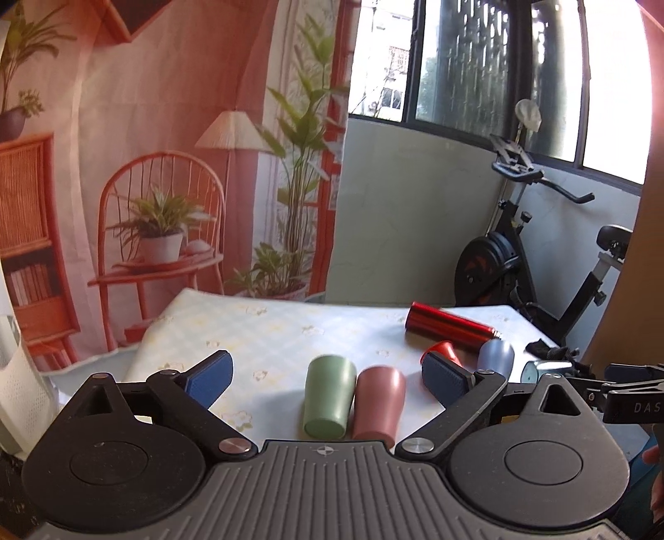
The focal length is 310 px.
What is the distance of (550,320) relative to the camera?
3.094 ft

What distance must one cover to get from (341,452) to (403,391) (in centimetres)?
34.6

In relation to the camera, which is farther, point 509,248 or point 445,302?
point 445,302

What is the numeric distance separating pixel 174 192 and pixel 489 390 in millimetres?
884

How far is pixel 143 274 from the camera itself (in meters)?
0.798

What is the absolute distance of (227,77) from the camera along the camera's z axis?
2.359 feet

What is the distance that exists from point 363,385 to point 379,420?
59 mm

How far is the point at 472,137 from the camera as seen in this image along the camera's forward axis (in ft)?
4.787

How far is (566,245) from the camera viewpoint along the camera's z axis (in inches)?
42.78

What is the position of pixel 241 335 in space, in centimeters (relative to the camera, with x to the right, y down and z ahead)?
(-15.1, 9.8, 53.4)

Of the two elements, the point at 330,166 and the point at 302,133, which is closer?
the point at 302,133

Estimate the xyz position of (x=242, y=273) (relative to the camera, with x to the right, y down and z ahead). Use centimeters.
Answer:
(-28.8, -2.5, 104.8)

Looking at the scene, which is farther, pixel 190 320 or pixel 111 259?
pixel 111 259

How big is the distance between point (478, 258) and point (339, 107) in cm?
95.3

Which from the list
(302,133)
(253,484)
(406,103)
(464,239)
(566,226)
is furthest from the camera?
(464,239)

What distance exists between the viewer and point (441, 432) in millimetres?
65

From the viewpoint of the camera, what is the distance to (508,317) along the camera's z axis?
2.302ft

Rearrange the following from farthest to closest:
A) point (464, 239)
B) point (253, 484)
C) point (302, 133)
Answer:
point (464, 239) → point (302, 133) → point (253, 484)

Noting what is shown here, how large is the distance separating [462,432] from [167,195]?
88.9 cm

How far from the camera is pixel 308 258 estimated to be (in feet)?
3.964

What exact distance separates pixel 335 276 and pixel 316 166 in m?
0.667

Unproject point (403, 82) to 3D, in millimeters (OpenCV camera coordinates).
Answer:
(406, -1038, 1352)

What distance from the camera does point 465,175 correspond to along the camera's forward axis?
1.475 metres
